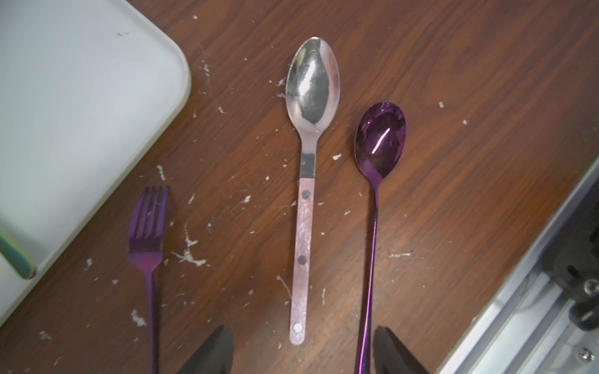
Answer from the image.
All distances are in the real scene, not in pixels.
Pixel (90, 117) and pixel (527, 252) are 38.3 cm apart.
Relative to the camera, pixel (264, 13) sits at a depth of 21.1 cm.
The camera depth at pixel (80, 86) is 19.0 cm.
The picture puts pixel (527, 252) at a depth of 19.0 cm.
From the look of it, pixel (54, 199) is 17.2 cm from the camera.
